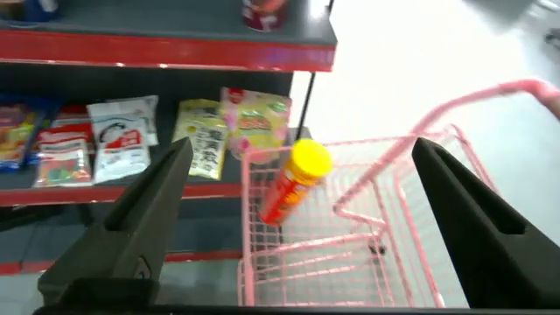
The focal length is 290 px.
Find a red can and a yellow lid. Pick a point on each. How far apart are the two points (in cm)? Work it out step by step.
Red can: at (269, 20), depth ≈ 41.6 cm
Yellow lid: at (311, 160), depth ≈ 44.6 cm
Gap in the image plane ≈ 21.2 cm
Depth gap = 44.6 - 41.6 = 3.0 cm
Straight-line distance = √(gap in the image plane² + depth gap²) = √(21.2² + 3.0²) = 21.4 cm
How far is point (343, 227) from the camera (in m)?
1.24
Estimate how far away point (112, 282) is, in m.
0.06
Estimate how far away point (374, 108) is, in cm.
184.4
